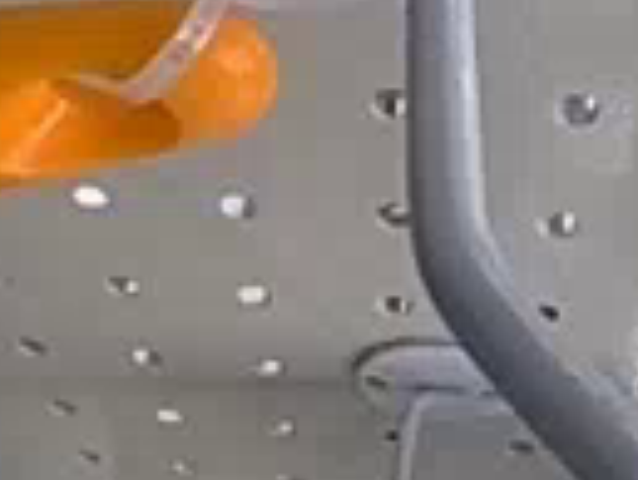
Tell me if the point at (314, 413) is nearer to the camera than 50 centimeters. Yep
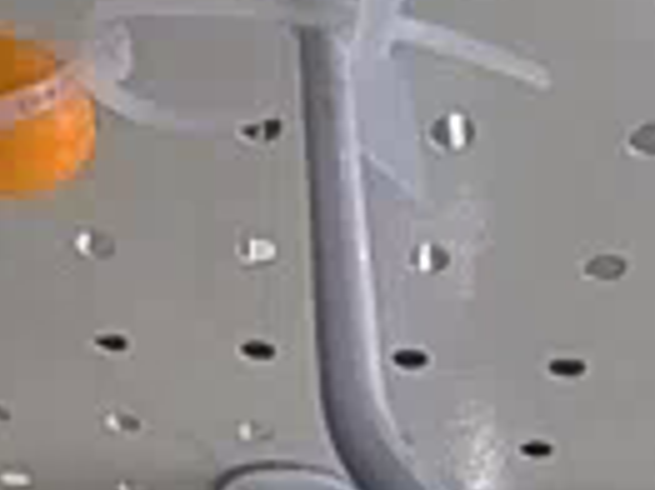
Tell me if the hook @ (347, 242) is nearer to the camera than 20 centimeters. Yep
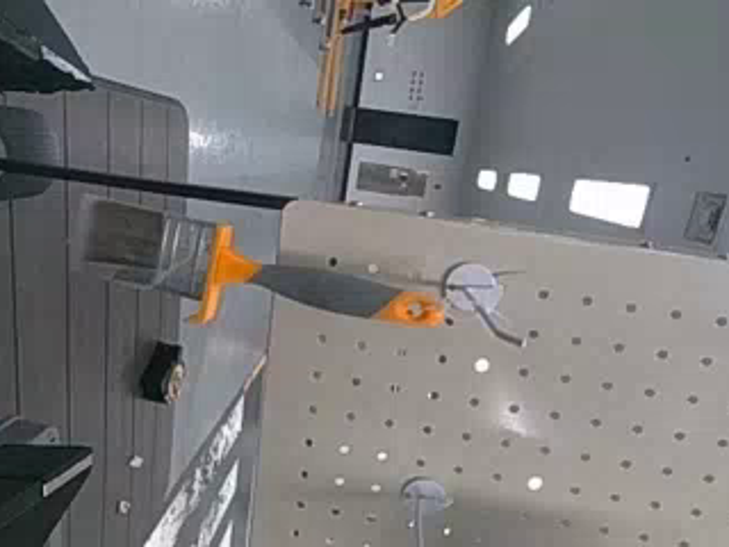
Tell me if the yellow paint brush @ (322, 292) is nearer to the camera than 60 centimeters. Yep
